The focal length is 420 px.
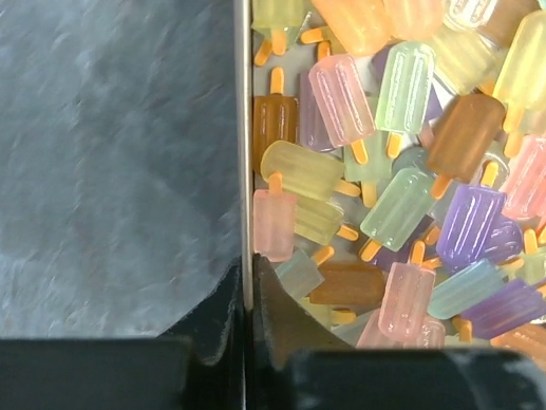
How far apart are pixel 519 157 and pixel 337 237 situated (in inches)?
2.46

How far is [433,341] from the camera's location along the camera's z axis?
15.4 centimetres

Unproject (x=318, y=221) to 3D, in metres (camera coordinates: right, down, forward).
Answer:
(0.015, 0.006, 0.143)

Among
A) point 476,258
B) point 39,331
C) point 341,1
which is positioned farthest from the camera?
point 39,331

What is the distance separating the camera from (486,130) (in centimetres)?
13.2

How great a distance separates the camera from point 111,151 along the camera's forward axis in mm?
146

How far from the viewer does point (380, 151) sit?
135mm

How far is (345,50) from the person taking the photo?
0.13 metres

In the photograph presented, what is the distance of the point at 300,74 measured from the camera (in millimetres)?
130

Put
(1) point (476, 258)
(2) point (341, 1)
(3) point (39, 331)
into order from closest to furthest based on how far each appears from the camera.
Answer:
1. (2) point (341, 1)
2. (1) point (476, 258)
3. (3) point (39, 331)

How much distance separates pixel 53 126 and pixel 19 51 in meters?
0.03

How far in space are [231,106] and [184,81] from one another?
18 millimetres

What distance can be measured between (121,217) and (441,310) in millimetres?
122

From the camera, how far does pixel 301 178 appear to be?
0.14 m

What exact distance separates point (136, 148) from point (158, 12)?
46mm

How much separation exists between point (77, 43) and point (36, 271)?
3.50 inches

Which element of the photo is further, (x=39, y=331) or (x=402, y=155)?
(x=39, y=331)

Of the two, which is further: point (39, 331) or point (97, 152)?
point (39, 331)

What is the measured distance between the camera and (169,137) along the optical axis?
14.5 cm

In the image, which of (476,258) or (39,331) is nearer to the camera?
(476,258)

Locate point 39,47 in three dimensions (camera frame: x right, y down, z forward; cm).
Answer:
(-7.9, -5.3, 13.6)

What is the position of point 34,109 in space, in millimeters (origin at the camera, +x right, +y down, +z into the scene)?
(-84, -34, 142)

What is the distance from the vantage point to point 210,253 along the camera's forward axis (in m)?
0.16
